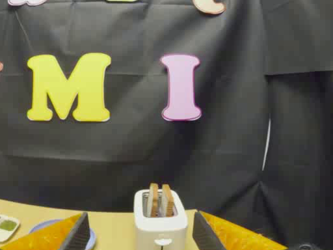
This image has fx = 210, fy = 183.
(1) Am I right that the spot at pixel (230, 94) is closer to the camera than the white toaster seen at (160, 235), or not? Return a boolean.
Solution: False
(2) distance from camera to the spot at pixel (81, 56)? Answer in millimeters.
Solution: 769 mm
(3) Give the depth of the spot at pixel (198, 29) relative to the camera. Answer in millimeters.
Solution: 848 mm
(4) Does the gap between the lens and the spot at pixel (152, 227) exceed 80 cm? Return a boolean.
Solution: False
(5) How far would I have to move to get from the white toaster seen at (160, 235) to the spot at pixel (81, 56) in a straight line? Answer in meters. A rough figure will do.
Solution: 0.78 m
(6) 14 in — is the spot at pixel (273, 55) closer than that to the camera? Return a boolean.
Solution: False
